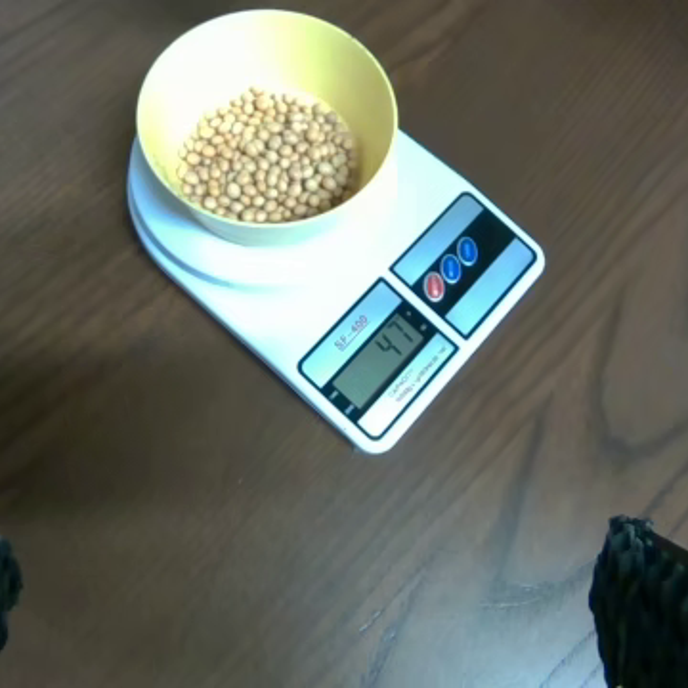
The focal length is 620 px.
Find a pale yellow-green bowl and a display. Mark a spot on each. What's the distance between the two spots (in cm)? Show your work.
Pale yellow-green bowl: at (278, 50), depth ≈ 31.5 cm
Display: at (392, 344), depth ≈ 31.7 cm
Difference in the image plane ≈ 16.1 cm
Depth difference = 31.7 - 31.5 = 0.2 cm
Straight-line distance = √(difference in the image plane² + depth difference²) = √(16.1² + 0.2²) = 16.1 cm
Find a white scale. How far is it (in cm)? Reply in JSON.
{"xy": [367, 306], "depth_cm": 32.0}
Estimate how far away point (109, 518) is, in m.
0.300
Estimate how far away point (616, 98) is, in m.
0.398
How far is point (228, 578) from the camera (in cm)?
29.4
